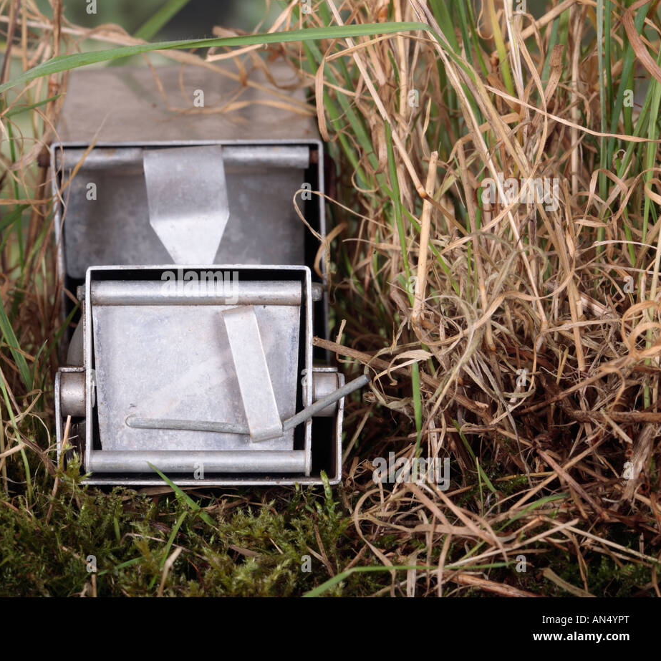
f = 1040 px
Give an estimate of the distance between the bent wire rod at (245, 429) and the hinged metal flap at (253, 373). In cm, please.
1.3 centimeters
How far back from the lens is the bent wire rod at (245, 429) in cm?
23.1 centimeters
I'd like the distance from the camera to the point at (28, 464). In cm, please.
23.4 centimeters
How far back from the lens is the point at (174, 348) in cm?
23.5 centimeters
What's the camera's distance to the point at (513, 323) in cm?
23.8 centimeters
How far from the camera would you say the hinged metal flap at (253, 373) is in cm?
23.0 centimeters
